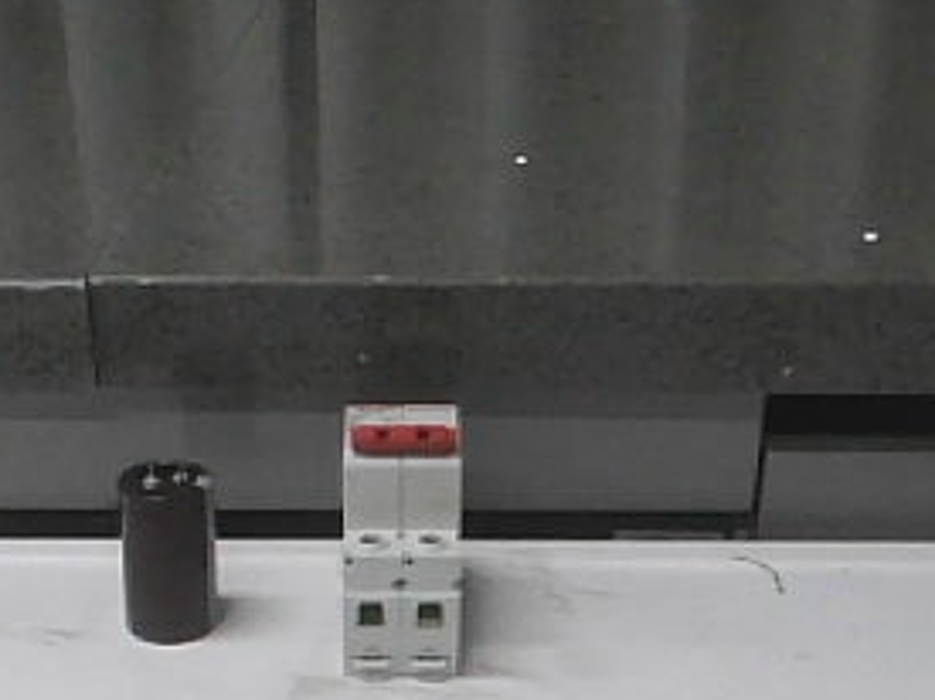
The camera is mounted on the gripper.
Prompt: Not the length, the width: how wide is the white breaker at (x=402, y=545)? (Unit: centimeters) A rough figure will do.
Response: Around 3 centimeters, I'd say.

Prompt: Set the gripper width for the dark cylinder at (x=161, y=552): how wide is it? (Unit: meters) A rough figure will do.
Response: Approximately 0.03 meters.

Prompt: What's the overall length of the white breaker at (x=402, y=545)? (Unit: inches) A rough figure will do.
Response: Looks like 3 inches.

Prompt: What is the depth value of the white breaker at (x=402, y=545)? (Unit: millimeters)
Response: Around 489 millimeters.

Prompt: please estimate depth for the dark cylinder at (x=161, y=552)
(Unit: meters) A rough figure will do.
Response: Roughly 0.51 meters.

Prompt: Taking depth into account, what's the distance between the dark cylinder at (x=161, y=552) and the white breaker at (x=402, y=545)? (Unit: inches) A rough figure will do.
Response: Straight line: 3 inches.

